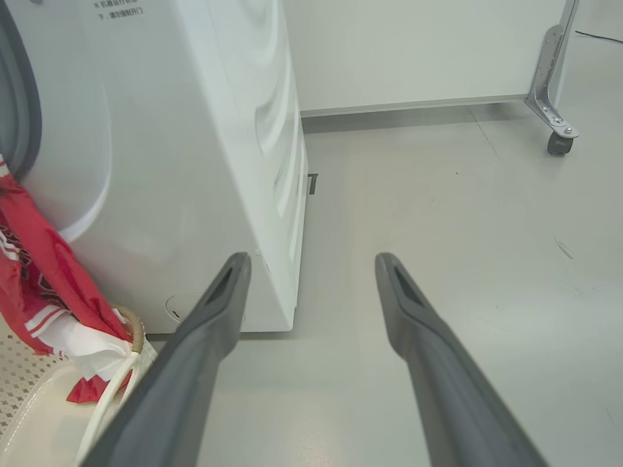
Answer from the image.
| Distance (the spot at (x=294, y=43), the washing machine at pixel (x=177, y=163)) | 55.4 centimeters |
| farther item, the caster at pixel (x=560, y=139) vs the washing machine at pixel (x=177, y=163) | The caster |
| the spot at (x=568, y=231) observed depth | 49.1 centimeters |
